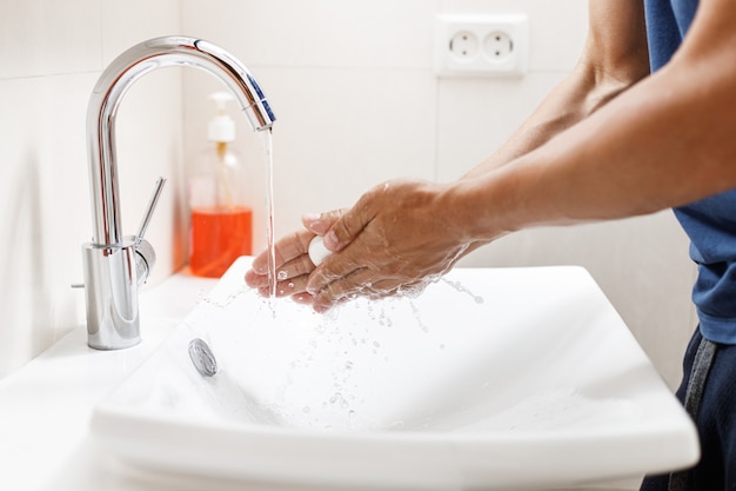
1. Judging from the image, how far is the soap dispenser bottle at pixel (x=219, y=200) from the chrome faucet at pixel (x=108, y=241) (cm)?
32.7
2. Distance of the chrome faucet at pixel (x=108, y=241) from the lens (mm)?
1227
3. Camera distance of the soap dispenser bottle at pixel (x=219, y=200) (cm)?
154.5
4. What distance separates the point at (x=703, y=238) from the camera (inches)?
45.5
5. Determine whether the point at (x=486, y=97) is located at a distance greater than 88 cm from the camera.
Yep
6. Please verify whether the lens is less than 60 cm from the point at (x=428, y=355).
Nope
